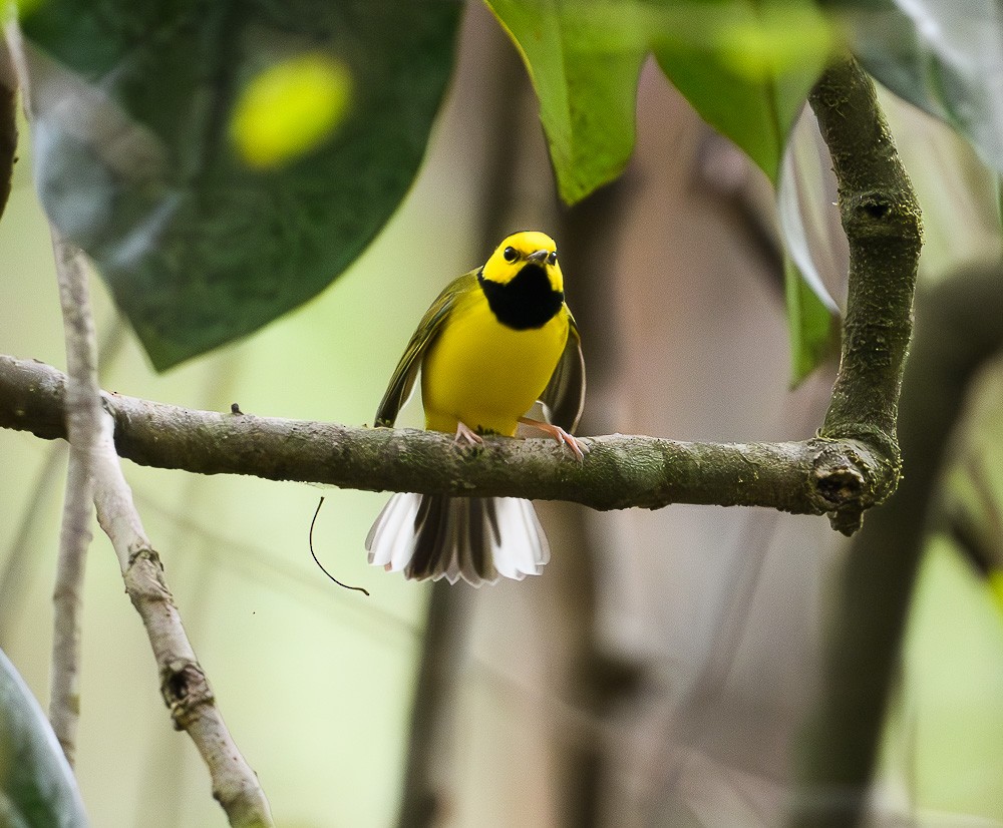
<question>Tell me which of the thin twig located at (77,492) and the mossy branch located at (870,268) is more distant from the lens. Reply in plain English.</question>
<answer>That would be the mossy branch.</answer>
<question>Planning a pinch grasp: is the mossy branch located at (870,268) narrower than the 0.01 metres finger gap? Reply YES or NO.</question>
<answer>NO</answer>
